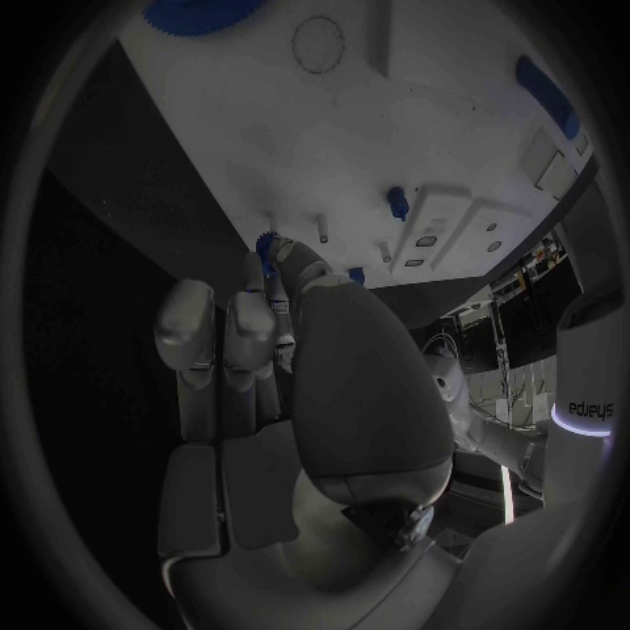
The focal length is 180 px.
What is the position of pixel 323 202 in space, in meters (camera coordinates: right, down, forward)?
(0.009, -0.069, 0.126)

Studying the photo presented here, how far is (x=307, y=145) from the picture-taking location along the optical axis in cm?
8.6

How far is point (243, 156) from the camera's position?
3.40 inches

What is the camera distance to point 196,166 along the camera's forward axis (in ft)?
0.273

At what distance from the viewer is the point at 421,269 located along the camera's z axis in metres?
0.218

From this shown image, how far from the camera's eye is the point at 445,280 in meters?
0.260

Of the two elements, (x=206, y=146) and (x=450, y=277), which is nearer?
(x=206, y=146)

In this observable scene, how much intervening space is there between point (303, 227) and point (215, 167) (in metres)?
0.082

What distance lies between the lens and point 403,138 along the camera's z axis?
8.0 cm

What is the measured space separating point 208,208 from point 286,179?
0.219 feet

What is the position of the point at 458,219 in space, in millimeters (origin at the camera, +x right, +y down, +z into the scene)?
(148, -76, 131)

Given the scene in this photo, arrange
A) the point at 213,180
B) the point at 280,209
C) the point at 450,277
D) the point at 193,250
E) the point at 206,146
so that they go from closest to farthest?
the point at 206,146 → the point at 213,180 → the point at 280,209 → the point at 193,250 → the point at 450,277

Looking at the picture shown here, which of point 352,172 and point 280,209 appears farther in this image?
point 280,209

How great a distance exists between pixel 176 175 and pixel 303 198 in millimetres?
95

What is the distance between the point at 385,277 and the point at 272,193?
0.618 feet

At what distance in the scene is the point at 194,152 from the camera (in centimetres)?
7.6

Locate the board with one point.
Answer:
[236, 118]

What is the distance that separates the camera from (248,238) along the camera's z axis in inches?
5.86
